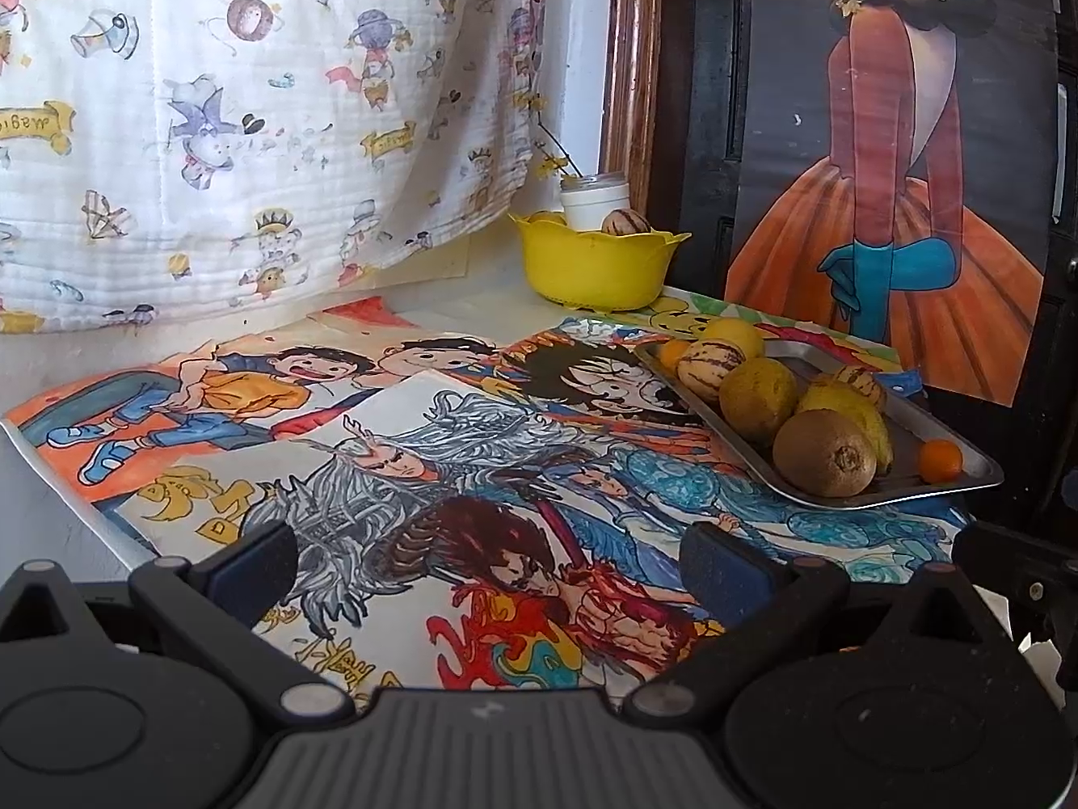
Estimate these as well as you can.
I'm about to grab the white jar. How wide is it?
7.8 centimeters
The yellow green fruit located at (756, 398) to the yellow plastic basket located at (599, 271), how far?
33.8 centimeters
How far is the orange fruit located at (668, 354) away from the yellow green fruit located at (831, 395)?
17.5 centimeters
